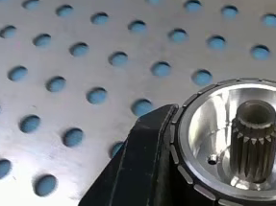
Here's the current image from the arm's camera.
Operator: What's the distance to the metal roller at (253,167) from the camera position (cm)?
Robot: The image puts the metal roller at (253,167) at a depth of 8.0 cm.
Operator: How far does the surface at (92,110) lie from the point of view of this shot (cm)?
Robot: From the viewpoint of this photo, the surface at (92,110) is 12.7 cm away.
Operator: farther from camera: the surface at (257,122) or the surface at (248,43)?
Robot: Between the surface at (257,122) and the surface at (248,43), the object deeper in the scene is the surface at (248,43).
Operator: Does the camera see the surface at (173,134) at a greater distance than the surface at (96,150)? Yes or no?
Robot: no
Operator: depth from camera for the surface at (174,136)
[cm]
Robot: The surface at (174,136) has a depth from the camera of 8.2 cm.
